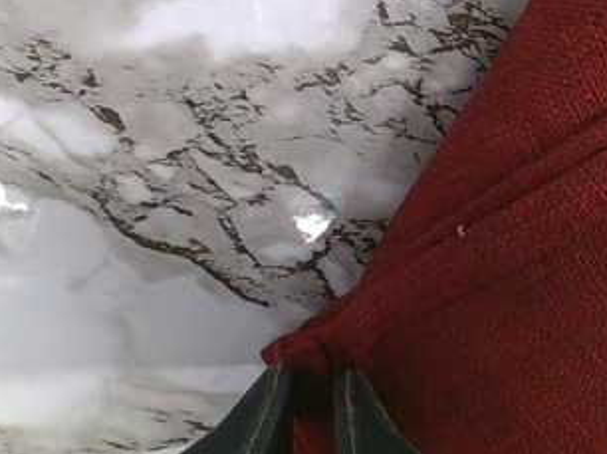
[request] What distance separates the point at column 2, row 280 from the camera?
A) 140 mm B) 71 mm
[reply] A
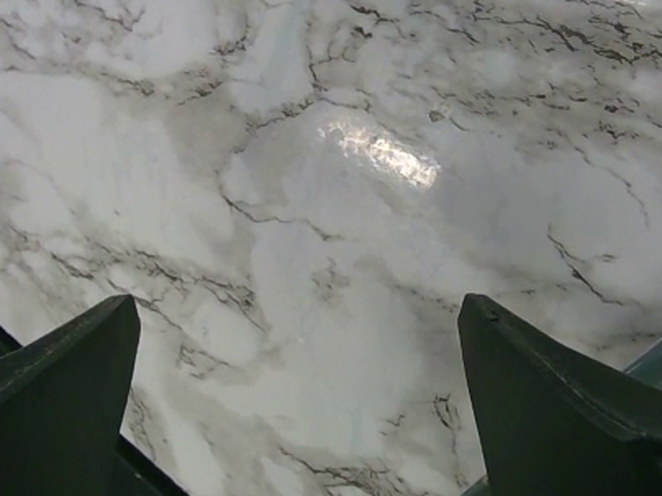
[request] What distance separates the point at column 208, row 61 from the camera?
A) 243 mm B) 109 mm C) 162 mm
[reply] A
